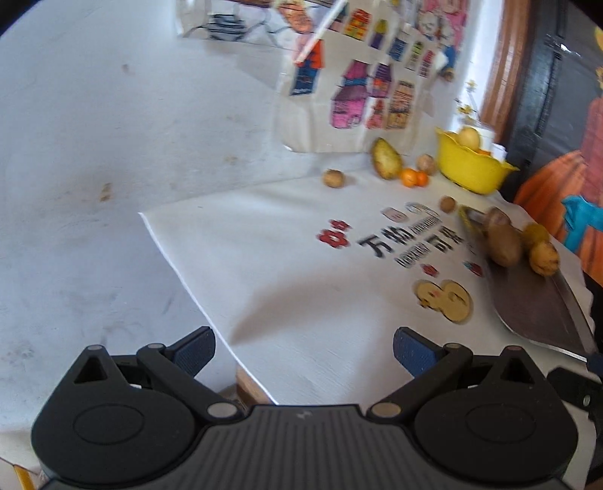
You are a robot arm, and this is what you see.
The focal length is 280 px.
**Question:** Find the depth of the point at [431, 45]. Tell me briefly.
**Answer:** The depth is 36.8 centimeters.

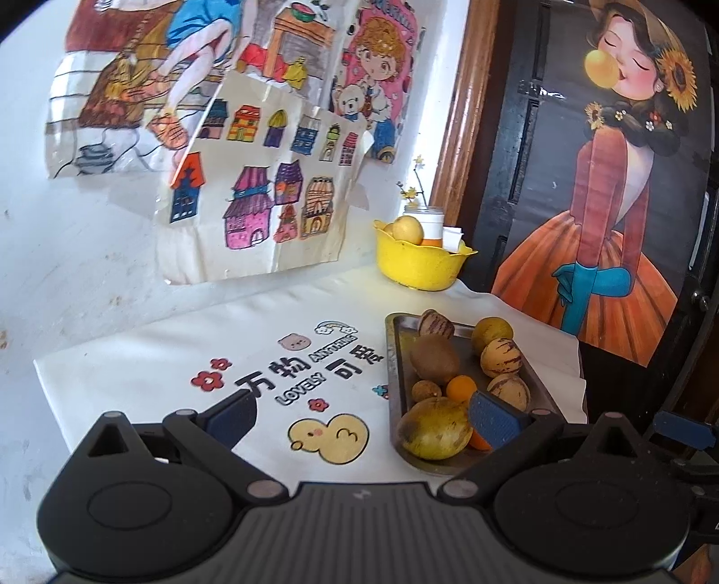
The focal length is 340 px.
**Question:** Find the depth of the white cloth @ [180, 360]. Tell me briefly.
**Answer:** The depth is 29.7 centimeters.

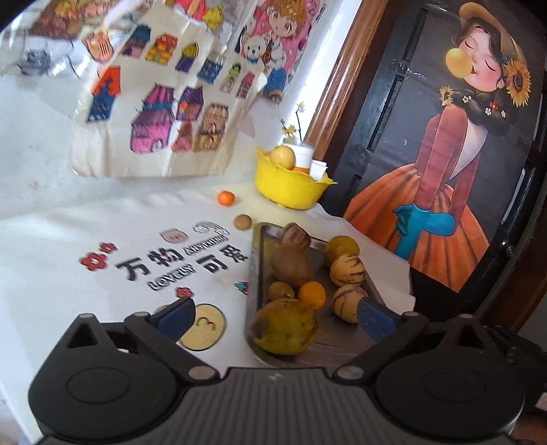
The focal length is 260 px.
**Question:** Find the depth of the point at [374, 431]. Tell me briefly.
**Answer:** The depth is 3.6 centimeters.

